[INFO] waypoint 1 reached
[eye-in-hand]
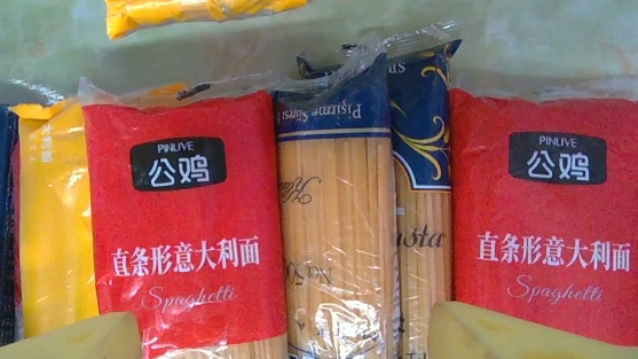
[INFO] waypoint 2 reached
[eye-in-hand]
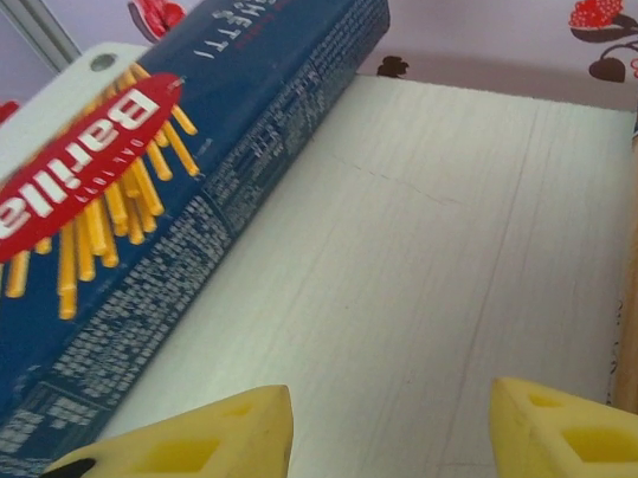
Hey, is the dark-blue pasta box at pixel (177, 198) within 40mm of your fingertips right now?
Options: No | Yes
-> No
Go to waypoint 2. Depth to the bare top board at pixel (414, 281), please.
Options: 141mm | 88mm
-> 141mm
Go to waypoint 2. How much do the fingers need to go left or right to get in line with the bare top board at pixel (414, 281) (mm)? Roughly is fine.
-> 8mm right
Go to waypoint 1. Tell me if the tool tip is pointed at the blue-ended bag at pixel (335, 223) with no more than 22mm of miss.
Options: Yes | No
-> No
